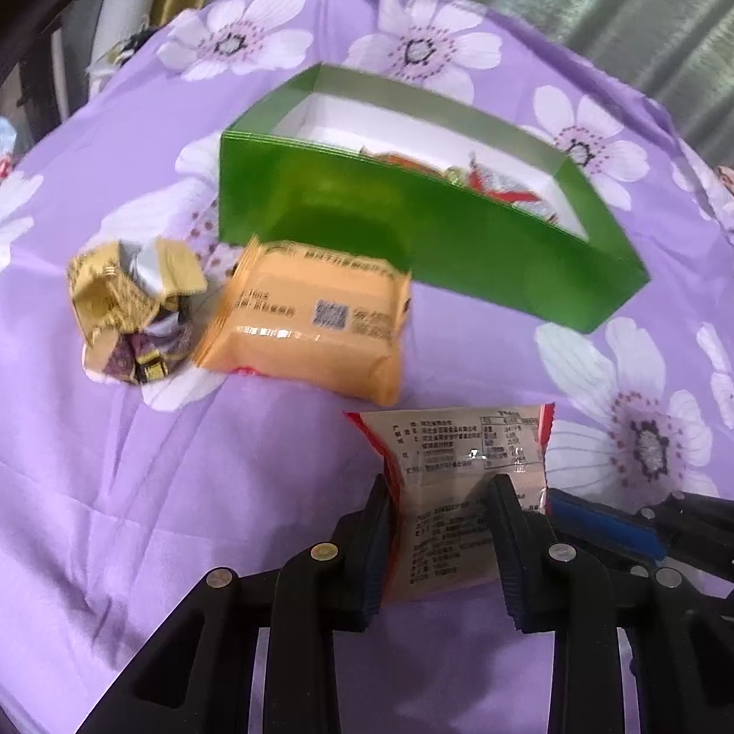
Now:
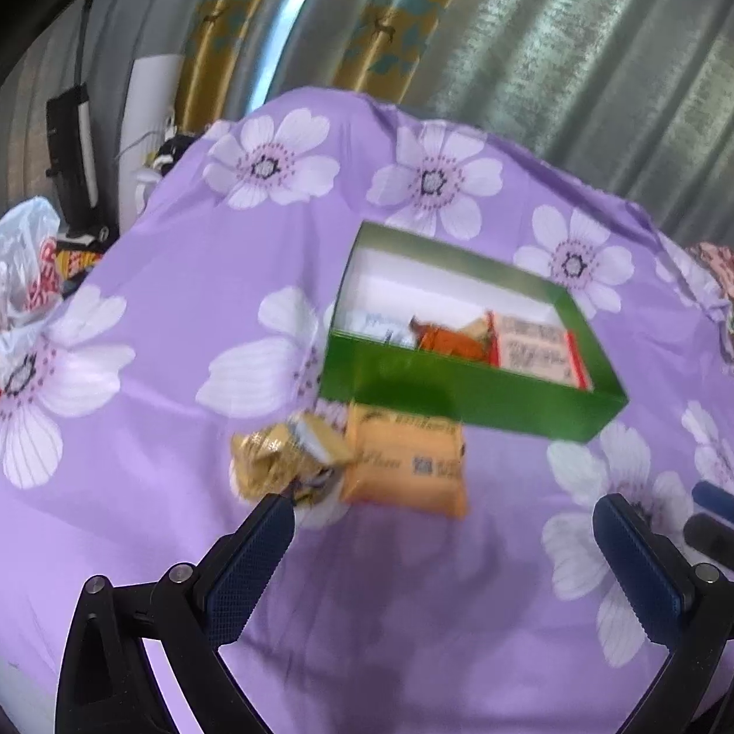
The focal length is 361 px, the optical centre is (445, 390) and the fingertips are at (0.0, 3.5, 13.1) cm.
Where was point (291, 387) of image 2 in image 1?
[185, 228]
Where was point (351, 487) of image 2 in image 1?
[216, 344]
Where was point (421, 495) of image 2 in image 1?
[324, 361]
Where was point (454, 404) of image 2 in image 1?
[406, 249]
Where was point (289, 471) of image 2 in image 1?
[127, 317]
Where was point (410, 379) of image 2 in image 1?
[345, 209]
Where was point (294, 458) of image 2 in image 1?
[127, 293]
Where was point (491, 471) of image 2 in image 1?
[452, 346]
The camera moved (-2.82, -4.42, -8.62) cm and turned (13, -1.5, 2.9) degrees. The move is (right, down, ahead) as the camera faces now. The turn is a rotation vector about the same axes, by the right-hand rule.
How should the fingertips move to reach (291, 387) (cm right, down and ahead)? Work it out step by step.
Same point in image 1: (185, 228)
Lens distortion: too large to triangulate
Estimated depth ≈ 25.2 cm
Right of the camera ≈ -11.5 cm
Down from the camera ≈ -0.3 cm
From the fingertips = (right, down, depth) - fingertips = (-11.5, -0.3, 25.2) - (0.0, 3.5, 13.1) = (-11.5, -3.8, 12.1) cm
If I closed now, would that point be between the fingertips? no
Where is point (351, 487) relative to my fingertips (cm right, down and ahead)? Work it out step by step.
Same point in image 1: (216, 344)
Lens distortion: too large to triangulate
Estimated depth ≈ 20.4 cm
Right of the camera ≈ -5.6 cm
Down from the camera ≈ 5.8 cm
From the fingertips = (right, down, depth) - fingertips = (-5.6, 5.8, 20.4) - (0.0, 3.5, 13.1) = (-5.6, 2.3, 7.3) cm
If I closed now, would that point be between the fingertips? no
